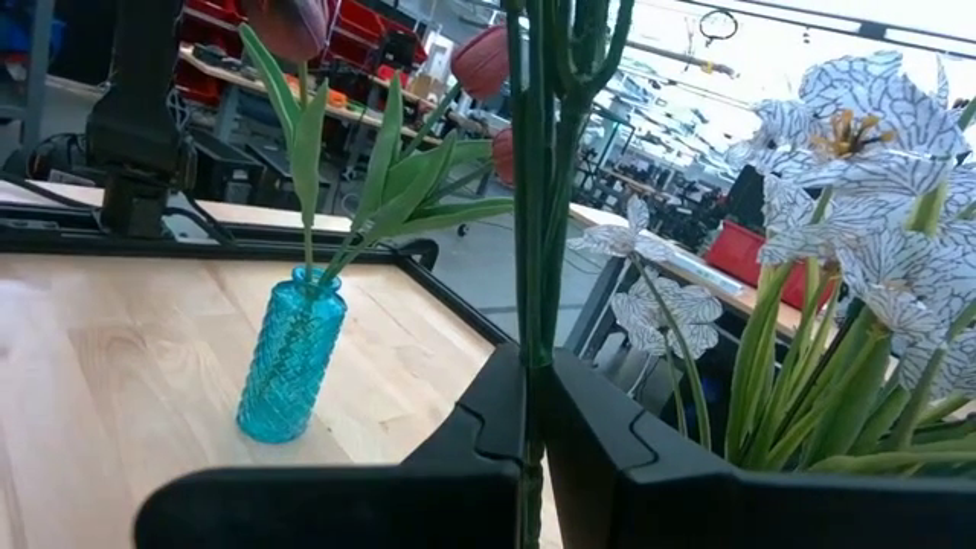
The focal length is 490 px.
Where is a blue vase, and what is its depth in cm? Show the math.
Pixel: (307, 305)
Edge pixels: (256, 346), (326, 368)
Span in the image = sqrt((326 - 256)**2 + (368 - 346)**2) = 73 px
Actual span ~ 5.2 cm
Depth = focal length * actual span / span in the image = 490 * 5.2 / 73 = 34.9 cm
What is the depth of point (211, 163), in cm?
200.9
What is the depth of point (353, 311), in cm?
60.8
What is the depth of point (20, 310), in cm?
38.9
